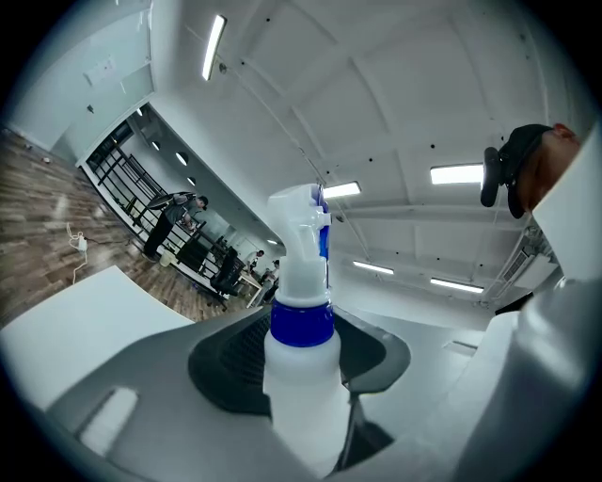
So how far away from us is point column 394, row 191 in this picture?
The depth is 231.9 cm.
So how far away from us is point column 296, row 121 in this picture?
The depth is 236.0 cm.
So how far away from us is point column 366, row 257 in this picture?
The depth is 423.8 cm.
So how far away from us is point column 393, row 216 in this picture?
The depth is 252.7 cm.
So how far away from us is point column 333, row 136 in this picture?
The depth is 223.8 cm.
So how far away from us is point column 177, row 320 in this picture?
The depth is 46.7 cm.
